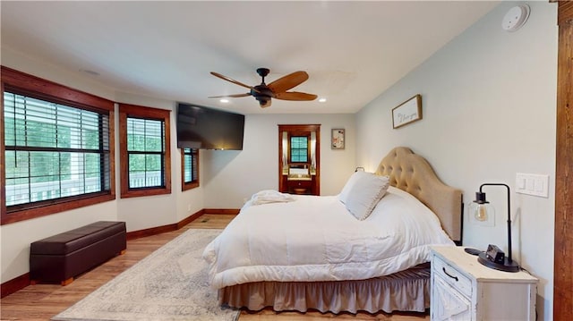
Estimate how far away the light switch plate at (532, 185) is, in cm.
128.0
